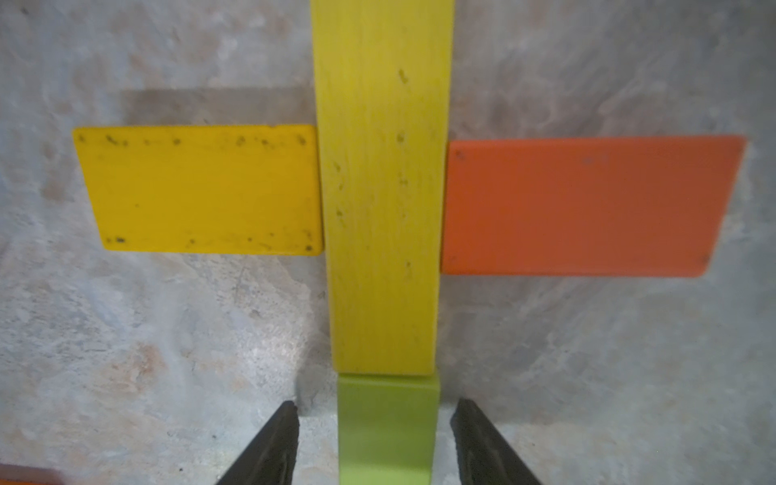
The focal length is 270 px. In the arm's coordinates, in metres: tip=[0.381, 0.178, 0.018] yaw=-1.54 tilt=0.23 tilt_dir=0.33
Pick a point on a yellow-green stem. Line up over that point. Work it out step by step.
Yellow-green stem: at (388, 429)
Going straight down, the gripper lands at: (377, 412)
Gap right in the image ~ 0.004 m
Gap up in the image ~ 0.008 m, ignoring height (the point only appears below the landing spot because of the viewpoint)
Image right, in the arm's axes = (cos(yaw), sin(yaw)) = (cos(-1.54), sin(-1.54)) = (0.031, -1.000)
Image up, in the arm's axes = (-sin(yaw), cos(yaw)) = (1.000, 0.031)
Move = gap right * image right + gap up * image up = 0.004 * (0.031, -1.000) + 0.008 * (1.000, 0.031) = (0.008, -0.004) m
Goal = tip + move = (0.381, 0.178) + (0.008, -0.004) = (0.389, 0.174) m
Length of the move = sqrt(0.008**2 + (-0.004)**2) = 0.009 m
Lined up to begin with (within 0.02 m)? 0.009 < 0.02, so yes
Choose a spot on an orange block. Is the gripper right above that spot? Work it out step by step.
Orange block: at (584, 205)
Going straight down, the gripper lands at: (377, 412)
Gap right in the image ~ 0.048 m
Gap up in the image ~ 0.068 m
Image right, in the arm's axes = (cos(yaw), sin(yaw)) = (cos(-1.54), sin(-1.54)) = (0.031, -1.000)
Image up, in the arm's axes = (-sin(yaw), cos(yaw)) = (1.000, 0.031)
Move = gap right * image right + gap up * image up = 0.048 * (0.031, -1.000) + 0.068 * (1.000, 0.031) = (0.069, -0.046) m
Goal = tip + move = (0.381, 0.178) + (0.069, -0.046) = (0.450, 0.132) m
Length of the move = sqrt(0.069**2 + (-0.046)**2) = 0.083 m
Lined up (within 0.02 m)? 0.083 >= 0.02, so no
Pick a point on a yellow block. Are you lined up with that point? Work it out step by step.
Yellow block: at (201, 189)
Going straight down, the gripper lands at: (377, 412)
Gap right in the image ~ -0.043 m
Gap up in the image ~ 0.070 m
Image right, in the arm's axes = (cos(yaw), sin(yaw)) = (cos(-1.54), sin(-1.54)) = (0.031, -1.000)
Image up, in the arm's axes = (-sin(yaw), cos(yaw)) = (1.000, 0.031)
Move = gap right * image right + gap up * image up = -0.043 * (0.031, -1.000) + 0.070 * (1.000, 0.031) = (0.069, 0.045) m
Goal = tip + move = (0.381, 0.178) + (0.069, 0.045) = (0.450, 0.223) m
Length of the move = sqrt(0.069**2 + 0.045**2) = 0.082 m
Lined up (within 0.02 m)? 0.082 >= 0.02, so no
